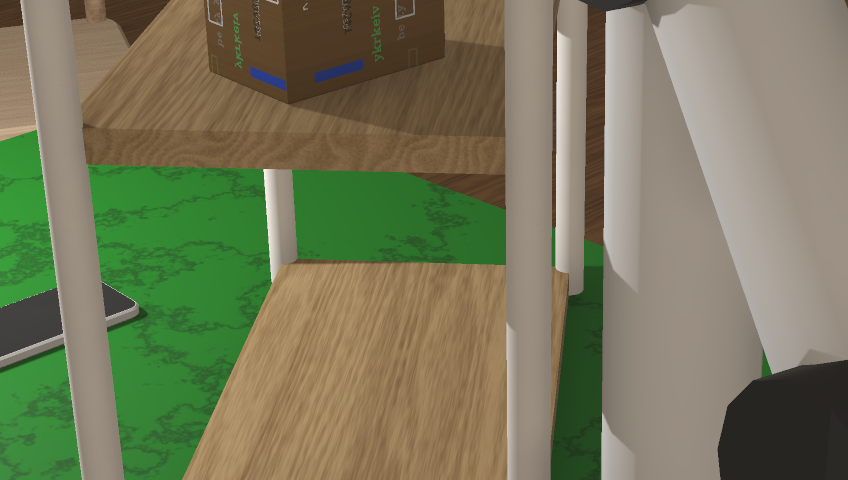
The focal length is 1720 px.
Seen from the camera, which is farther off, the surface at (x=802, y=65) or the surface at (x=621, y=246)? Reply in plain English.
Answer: The surface at (x=621, y=246), by depth.
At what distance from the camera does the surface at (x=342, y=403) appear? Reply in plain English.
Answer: Maybe 109.2 centimetres.
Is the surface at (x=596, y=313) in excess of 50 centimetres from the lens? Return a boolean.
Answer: true
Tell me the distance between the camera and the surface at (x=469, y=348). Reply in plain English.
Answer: Roughly 115.4 centimetres from the viewpoint.
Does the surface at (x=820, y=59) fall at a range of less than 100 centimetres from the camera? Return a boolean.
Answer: true
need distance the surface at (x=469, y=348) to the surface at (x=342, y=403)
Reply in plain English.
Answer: Approximately 10.7 centimetres.
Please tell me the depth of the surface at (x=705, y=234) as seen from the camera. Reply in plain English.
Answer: It's about 67.9 centimetres away.
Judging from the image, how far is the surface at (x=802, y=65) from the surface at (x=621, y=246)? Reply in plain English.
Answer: It's about 13.7 centimetres.
